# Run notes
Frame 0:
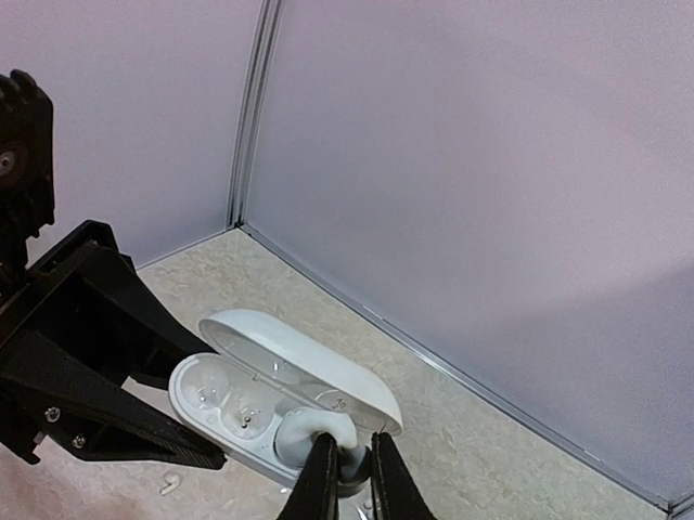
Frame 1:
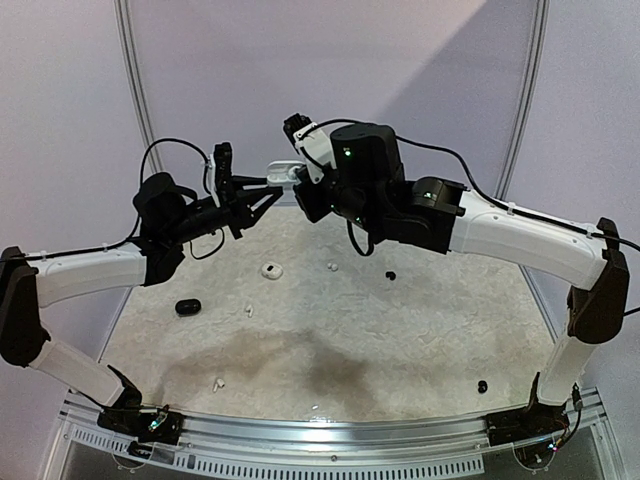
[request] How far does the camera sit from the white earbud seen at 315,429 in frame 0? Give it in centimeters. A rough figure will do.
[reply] 9 centimeters
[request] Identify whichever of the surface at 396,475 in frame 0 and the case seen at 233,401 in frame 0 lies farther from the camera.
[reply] the case seen at 233,401 in frame 0
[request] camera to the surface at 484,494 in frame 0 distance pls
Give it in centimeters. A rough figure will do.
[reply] 43 centimeters
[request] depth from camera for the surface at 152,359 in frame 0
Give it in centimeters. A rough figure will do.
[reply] 14 centimeters
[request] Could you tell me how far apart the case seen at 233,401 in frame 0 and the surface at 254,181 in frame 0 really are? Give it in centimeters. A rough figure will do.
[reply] 73 centimeters
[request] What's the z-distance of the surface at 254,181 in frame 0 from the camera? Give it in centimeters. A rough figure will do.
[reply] 77 centimeters
